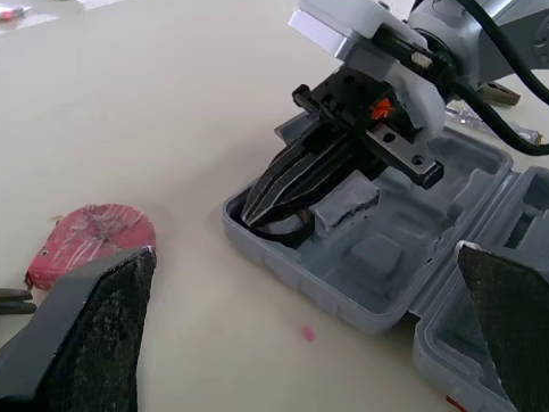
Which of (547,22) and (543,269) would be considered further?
(547,22)

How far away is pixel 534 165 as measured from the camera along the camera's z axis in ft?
1.036

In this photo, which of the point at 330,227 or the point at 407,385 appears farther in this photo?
the point at 330,227

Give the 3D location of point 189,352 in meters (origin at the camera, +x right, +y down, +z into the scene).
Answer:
(-0.039, 0.067, 0.202)

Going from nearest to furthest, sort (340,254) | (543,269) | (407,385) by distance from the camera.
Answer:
(543,269) → (407,385) → (340,254)

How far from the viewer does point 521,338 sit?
0.080 m

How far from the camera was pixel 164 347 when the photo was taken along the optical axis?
20.3 cm

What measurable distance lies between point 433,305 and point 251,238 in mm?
97

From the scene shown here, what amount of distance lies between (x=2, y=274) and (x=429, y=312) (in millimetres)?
212

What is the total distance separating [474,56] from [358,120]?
0.076 m

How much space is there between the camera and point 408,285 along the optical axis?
240 millimetres

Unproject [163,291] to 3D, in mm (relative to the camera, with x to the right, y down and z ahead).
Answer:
(-56, 43, 225)

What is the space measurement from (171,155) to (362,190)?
132 mm

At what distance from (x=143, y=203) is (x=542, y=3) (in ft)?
0.782

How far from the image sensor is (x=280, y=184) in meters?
0.247

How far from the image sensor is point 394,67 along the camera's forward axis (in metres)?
0.206

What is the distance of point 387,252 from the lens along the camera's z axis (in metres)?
0.251

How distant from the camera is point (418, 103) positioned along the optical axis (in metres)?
0.217

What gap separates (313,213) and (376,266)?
4.8 cm

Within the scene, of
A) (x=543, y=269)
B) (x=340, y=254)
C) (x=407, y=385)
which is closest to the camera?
(x=543, y=269)

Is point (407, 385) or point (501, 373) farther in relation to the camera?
point (407, 385)

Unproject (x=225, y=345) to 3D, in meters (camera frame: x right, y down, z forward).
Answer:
(-0.022, 0.064, 0.206)

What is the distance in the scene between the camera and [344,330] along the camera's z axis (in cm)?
21.6
